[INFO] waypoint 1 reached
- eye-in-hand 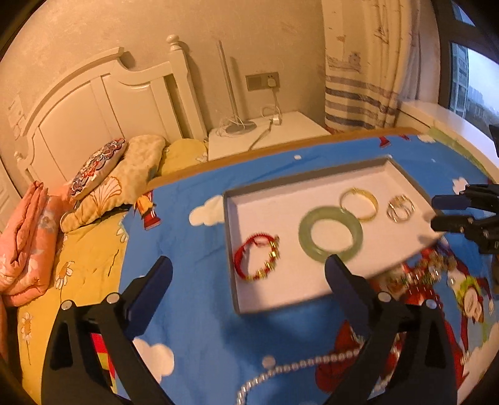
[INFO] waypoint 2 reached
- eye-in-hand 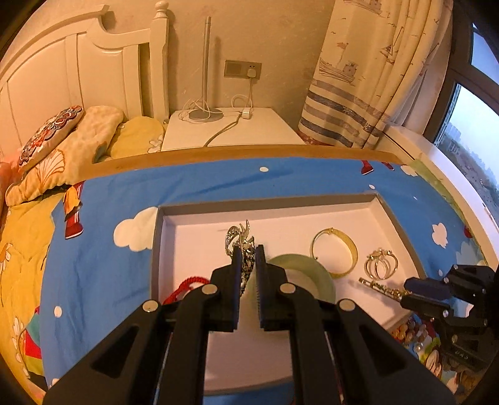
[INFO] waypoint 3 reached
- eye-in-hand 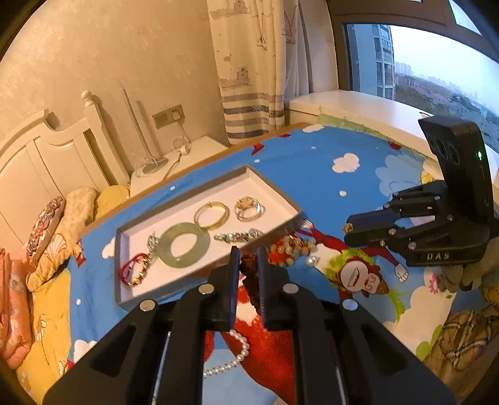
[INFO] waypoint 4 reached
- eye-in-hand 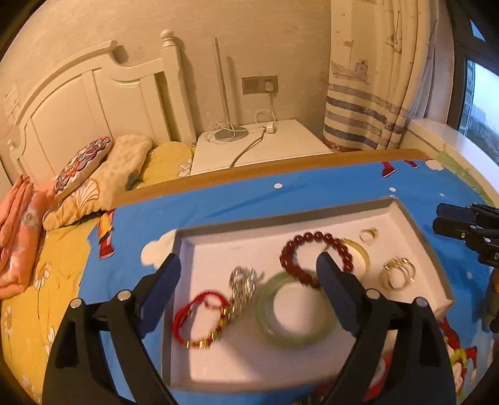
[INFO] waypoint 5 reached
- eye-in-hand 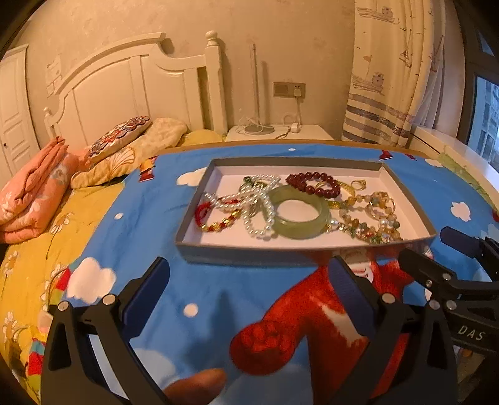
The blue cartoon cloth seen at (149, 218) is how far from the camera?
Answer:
I'd say 9 inches.
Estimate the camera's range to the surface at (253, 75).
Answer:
31 inches from the camera.
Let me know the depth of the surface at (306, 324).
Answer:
About 5 inches.
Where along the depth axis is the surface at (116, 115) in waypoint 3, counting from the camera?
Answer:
About 30 inches.
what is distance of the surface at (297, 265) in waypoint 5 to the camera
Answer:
It's about 7 inches away.
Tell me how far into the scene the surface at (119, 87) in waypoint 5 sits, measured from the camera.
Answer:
31 inches from the camera.
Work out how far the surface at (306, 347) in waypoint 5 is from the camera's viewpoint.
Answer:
Roughly 4 inches.
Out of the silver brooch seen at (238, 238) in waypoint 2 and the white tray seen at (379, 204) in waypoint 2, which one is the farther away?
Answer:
The white tray is farther.
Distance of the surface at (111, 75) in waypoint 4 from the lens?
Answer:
The camera is 22 inches from the surface at (111, 75) in waypoint 4.
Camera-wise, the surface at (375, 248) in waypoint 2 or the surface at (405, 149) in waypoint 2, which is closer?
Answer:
It looks like the surface at (375, 248) in waypoint 2 is nearer.
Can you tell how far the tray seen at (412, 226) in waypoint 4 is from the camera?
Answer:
7 inches.
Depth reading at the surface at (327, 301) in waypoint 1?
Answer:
I'd say 6 inches.
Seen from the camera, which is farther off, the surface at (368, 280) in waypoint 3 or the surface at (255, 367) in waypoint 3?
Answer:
The surface at (368, 280) in waypoint 3 sits farther back.
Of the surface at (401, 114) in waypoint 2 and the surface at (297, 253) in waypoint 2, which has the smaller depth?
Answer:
That would be the surface at (297, 253) in waypoint 2.
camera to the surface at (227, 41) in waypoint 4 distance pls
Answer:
Maybe 25 inches.
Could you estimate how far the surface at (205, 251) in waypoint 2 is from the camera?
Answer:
About 7 inches from the camera.
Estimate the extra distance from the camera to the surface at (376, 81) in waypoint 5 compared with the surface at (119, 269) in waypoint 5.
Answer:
It's 14 inches farther away.
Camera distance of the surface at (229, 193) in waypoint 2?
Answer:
Maybe 9 inches.
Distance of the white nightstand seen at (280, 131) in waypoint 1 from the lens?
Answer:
Maybe 31 inches.
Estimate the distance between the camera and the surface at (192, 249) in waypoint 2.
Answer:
About 7 inches.
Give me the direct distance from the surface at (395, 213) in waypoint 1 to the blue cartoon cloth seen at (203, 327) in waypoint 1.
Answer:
Best guess: 11 inches.
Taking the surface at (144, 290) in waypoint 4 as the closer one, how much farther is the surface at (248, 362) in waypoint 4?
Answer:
About 2 inches further away.
